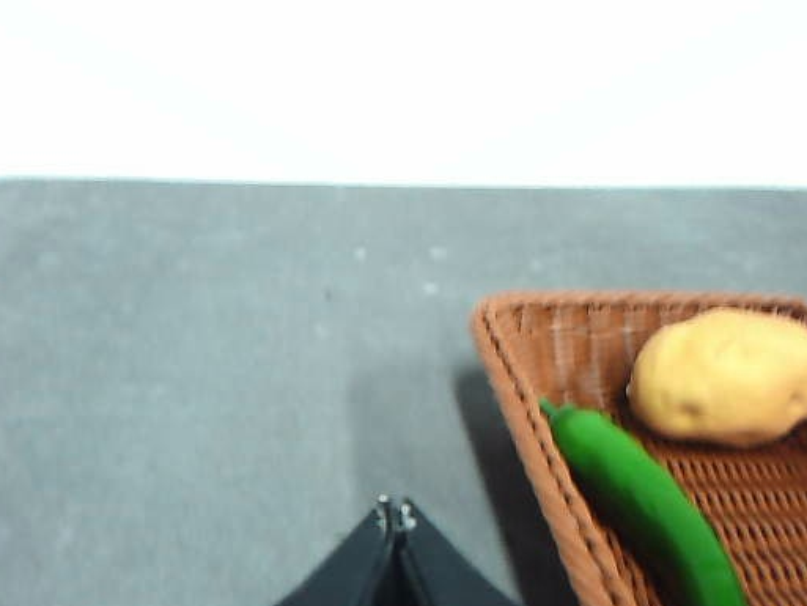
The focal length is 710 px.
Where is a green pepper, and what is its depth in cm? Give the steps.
Position in the image: (637, 496)
Opposite edges: (624, 542), (685, 497)
Apparent span = √((685 - 624)² + (542 - 497)²) = 76 px
Real span ≈ 3.0 cm
Depth = focal length · real span / apparent span = 710 · 3.0 / 76 = 28.0 cm
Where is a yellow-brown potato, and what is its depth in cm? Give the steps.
Position in the image: (727, 376)
Opposite edges: (721, 442), (739, 310)
Apparent span = √((739 - 721)² + (442 - 310)²) = 133 px
Real span ≈ 6.5 cm
Depth = focal length · real span / apparent span = 710 · 6.5 / 133 = 34.7 cm
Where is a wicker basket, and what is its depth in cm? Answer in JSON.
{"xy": [795, 507], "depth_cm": 31.8}
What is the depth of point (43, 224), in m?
0.60
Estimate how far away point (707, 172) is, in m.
0.80
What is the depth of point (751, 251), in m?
0.64
